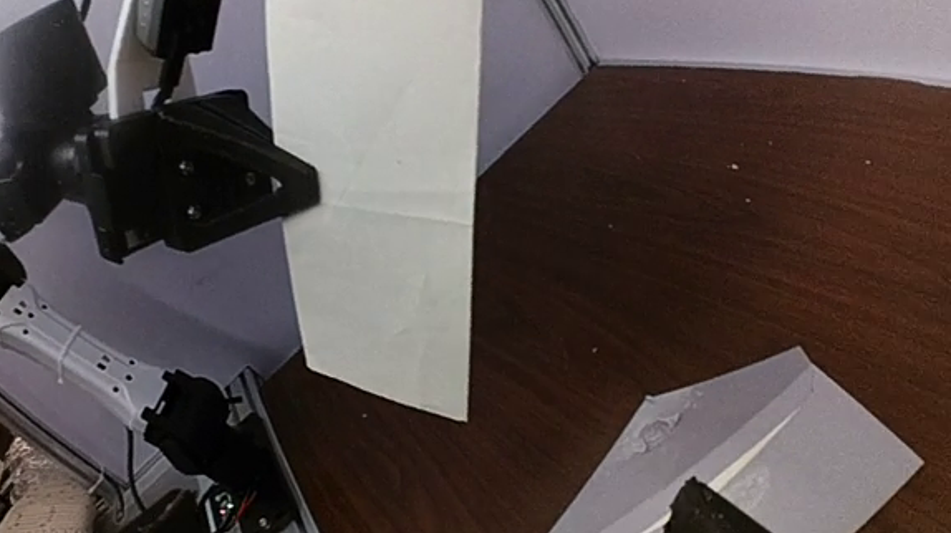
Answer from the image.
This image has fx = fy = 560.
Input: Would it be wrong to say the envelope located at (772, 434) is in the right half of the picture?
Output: no
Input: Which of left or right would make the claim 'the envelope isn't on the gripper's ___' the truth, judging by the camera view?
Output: left
